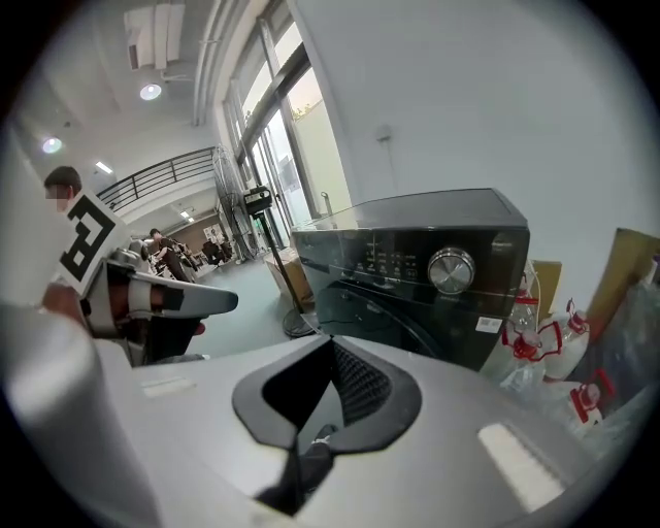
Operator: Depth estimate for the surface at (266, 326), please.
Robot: Roughly 133.9 cm.
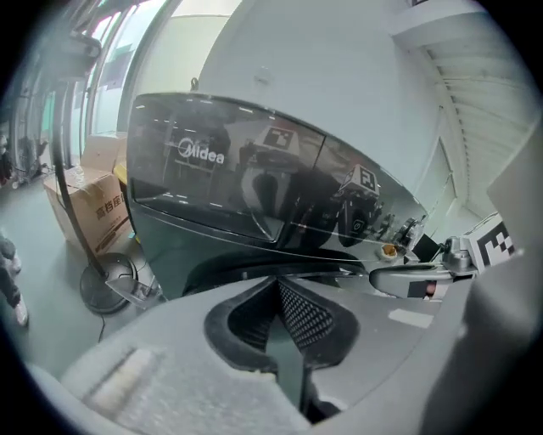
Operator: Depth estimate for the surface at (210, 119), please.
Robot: Roughly 8.4 cm.
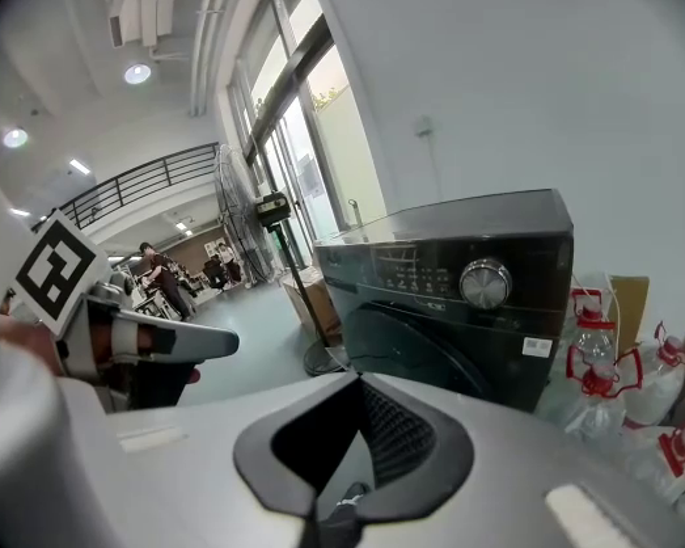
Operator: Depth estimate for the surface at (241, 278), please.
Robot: Roughly 452.3 cm.
